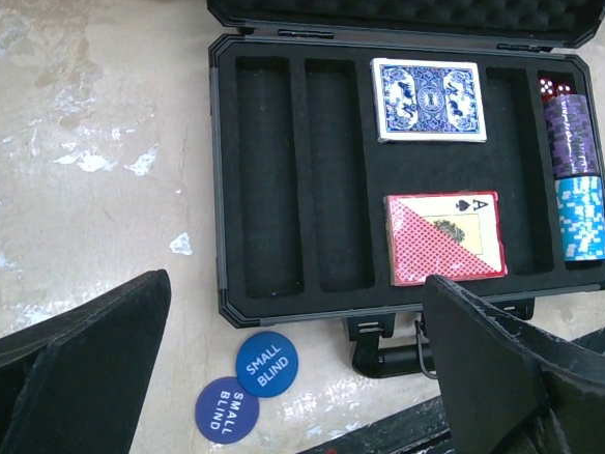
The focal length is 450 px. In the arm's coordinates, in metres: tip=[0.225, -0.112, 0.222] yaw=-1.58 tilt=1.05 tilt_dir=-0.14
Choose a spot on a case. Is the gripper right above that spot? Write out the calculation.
Case: at (484, 10)
Going straight down, the gripper lands at: (250, 288)
Error right in the image ≈ 0.186 m
Error up in the image ≈ 0.230 m
Image right, in the arm's axes = (cos(yaw), sin(yaw)) = (cos(-1.58), sin(-1.58)) = (-0.009, -1.000)
Image up, in the arm's axes = (-sin(yaw), cos(yaw)) = (1.000, -0.009)
Move = error right × image right + error up × image up = 0.186 × (-0.009, -1.000) + 0.230 × (1.000, -0.009) = (0.228, -0.188) m
Target = tip + move = (0.225, -0.112) + (0.228, -0.188) = (0.453, -0.300) m
Distance to move = √(0.228² + (-0.188)²) = 0.296 m
Lined up (within 0.02 m)? 0.296 ≥ 0.02, so no
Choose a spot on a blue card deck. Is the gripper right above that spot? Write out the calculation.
Blue card deck: at (429, 102)
Going straight down, the gripper lands at: (250, 288)
Error right in the image ≈ 0.132 m
Error up in the image ≈ 0.142 m
Image right, in the arm's axes = (cos(yaw), sin(yaw)) = (cos(-1.58), sin(-1.58)) = (-0.009, -1.000)
Image up, in the arm's axes = (-sin(yaw), cos(yaw)) = (1.000, -0.009)
Move = error right × image right + error up × image up = 0.132 × (-0.009, -1.000) + 0.142 × (1.000, -0.009) = (0.141, -0.133) m
Target = tip + move = (0.225, -0.112) + (0.141, -0.133) = (0.366, -0.245) m
Distance to move = √(0.141² + (-0.133)²) = 0.194 m
Lined up (within 0.02 m)? 0.194 ≥ 0.02, so no
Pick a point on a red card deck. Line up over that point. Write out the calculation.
Red card deck: at (444, 231)
Going straight down, the gripper lands at: (250, 288)
Error right in the image ≈ 0.140 m
Error up in the image ≈ 0.041 m
Image right, in the arm's axes = (cos(yaw), sin(yaw)) = (cos(-1.58), sin(-1.58)) = (-0.009, -1.000)
Image up, in the arm's axes = (-sin(yaw), cos(yaw)) = (1.000, -0.009)
Move = error right × image right + error up × image up = 0.140 × (-0.009, -1.000) + 0.041 × (1.000, -0.009) = (0.040, -0.140) m
Target = tip + move = (0.225, -0.112) + (0.040, -0.140) = (0.265, -0.252) m
Distance to move = √(0.040² + (-0.140)²) = 0.146 m
Lined up before the move (within 0.02 m)? 0.146 ≥ 0.02, so no
